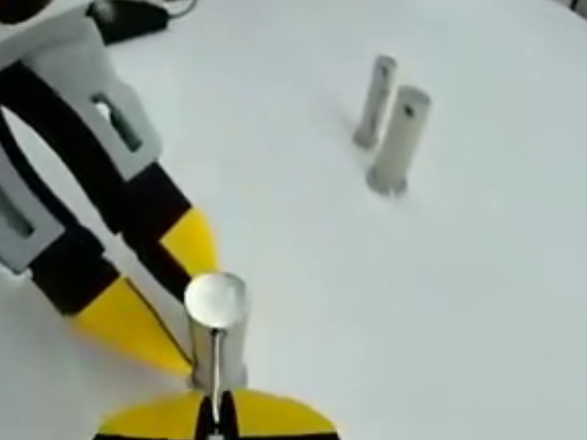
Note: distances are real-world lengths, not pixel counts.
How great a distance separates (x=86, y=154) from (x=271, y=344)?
4.39 inches

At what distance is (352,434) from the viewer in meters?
0.163

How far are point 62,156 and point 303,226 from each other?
0.438ft

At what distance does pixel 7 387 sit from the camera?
14.7cm

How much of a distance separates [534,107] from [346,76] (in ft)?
0.672

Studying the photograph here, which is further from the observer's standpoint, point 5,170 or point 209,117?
point 209,117

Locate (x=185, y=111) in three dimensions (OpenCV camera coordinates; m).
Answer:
(-0.076, -0.078, 0.296)

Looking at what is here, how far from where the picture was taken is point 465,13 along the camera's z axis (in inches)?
22.04

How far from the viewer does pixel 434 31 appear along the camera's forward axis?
477 millimetres

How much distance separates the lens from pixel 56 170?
24.0cm

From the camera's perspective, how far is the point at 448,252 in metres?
0.237

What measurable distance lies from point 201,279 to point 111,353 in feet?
0.237

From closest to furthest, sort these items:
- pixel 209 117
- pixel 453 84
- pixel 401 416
pixel 401 416 < pixel 209 117 < pixel 453 84

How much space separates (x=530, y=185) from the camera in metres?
0.293

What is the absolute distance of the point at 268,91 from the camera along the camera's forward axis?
0.327 metres

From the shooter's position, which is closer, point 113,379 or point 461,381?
point 113,379

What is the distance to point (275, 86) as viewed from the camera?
1.092 feet

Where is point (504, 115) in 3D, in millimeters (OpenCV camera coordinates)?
(198, -91, 358)

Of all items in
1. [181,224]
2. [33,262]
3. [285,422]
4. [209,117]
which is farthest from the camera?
[209,117]

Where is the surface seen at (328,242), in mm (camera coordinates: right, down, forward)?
(19, 12, 231)

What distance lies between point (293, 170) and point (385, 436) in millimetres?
164

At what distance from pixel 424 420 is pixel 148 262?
0.441 ft

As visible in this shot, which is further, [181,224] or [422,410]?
[422,410]
